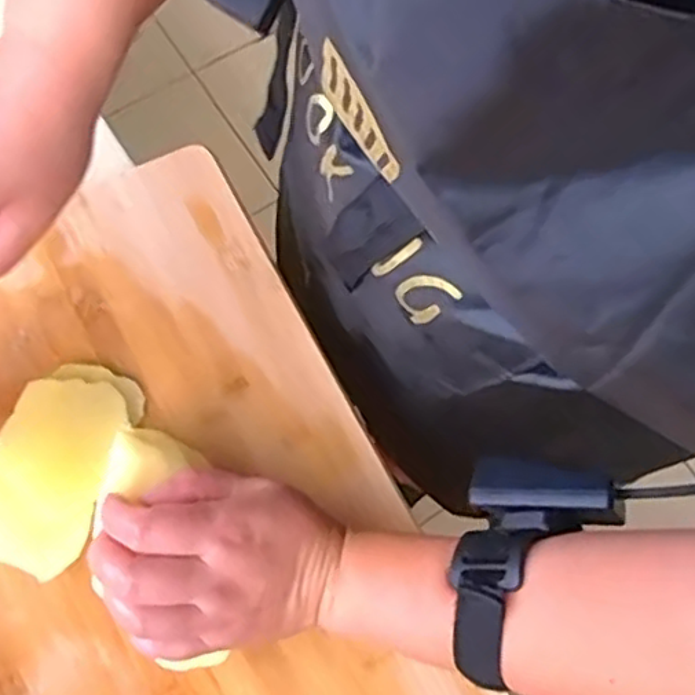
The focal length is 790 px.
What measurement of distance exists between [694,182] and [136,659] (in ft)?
1.24

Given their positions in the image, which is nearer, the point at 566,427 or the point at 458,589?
the point at 458,589

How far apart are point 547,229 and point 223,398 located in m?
0.31

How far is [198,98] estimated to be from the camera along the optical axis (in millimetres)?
628

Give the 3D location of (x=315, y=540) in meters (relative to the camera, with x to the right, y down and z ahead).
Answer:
(-0.016, 0.094, 0.382)

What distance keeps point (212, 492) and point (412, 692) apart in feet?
0.56

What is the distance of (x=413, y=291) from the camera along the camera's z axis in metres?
0.38

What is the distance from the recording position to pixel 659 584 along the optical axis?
11.86 inches

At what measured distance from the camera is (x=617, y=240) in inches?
7.37

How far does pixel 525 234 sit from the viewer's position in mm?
202

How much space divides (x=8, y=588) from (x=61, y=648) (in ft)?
0.15

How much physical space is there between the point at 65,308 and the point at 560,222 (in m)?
0.37

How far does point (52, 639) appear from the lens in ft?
1.40

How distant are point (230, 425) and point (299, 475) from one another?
51 mm

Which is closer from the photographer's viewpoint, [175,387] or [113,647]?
[113,647]

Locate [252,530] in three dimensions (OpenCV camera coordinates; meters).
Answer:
(-0.044, 0.085, 0.361)

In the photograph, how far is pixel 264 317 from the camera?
50.2 cm

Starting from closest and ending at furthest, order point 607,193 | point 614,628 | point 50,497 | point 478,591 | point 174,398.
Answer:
point 607,193
point 614,628
point 478,591
point 50,497
point 174,398

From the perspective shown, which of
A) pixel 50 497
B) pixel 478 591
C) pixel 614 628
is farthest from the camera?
pixel 50 497

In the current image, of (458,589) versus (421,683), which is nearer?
(458,589)

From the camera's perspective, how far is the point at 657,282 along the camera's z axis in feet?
0.62

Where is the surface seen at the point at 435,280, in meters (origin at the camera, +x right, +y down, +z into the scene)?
(0.040, -0.031, 0.369)

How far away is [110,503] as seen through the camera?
0.36 m
